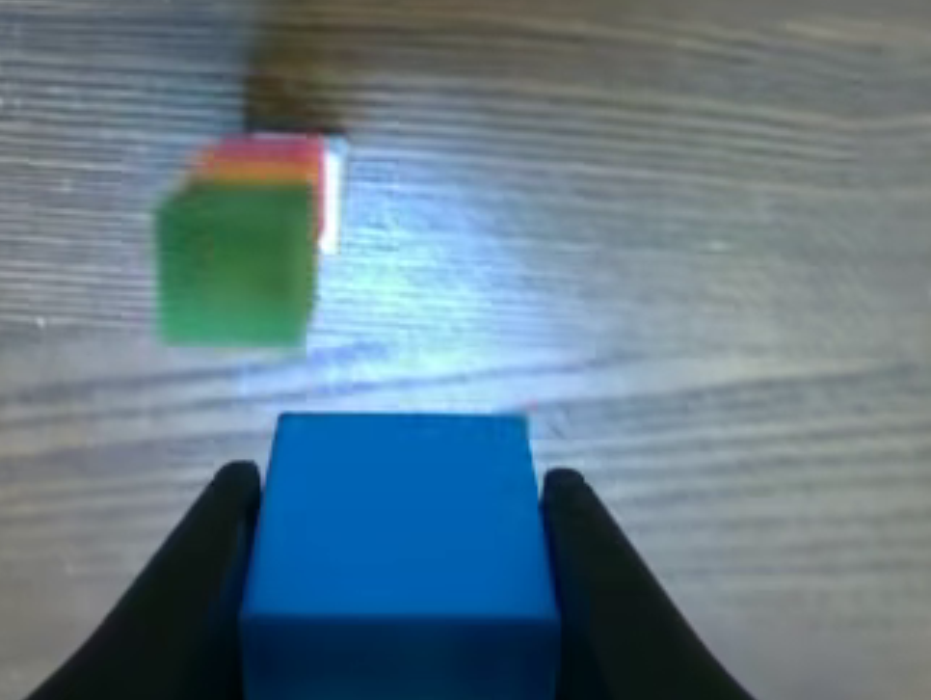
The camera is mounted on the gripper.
**Pulled directly away from the camera, would the blue cube seen at (403, 611) lead the way ahead of the green cube seen at (235, 229)?
A: no B: yes**
A

**Which way would you flick the green cube seen at (235, 229), right or left from the camera's view, to shrink its gap to the blue cube seen at (403, 611)?
A: left B: right**
B

**Compared with the green cube seen at (235, 229), which side edge of the frame is the blue cube seen at (403, 611) farther from, left or right?
A: left B: right**
A

**Printing this photo line by line beginning at the top, would the green cube seen at (235, 229) start printing earlier than the blue cube seen at (403, 611)?
A: no B: yes**
B

**If both were the same real size, which would look bigger in the photo: the blue cube seen at (403, 611) or the green cube seen at (235, 229)?
A: the blue cube B: the green cube**
A

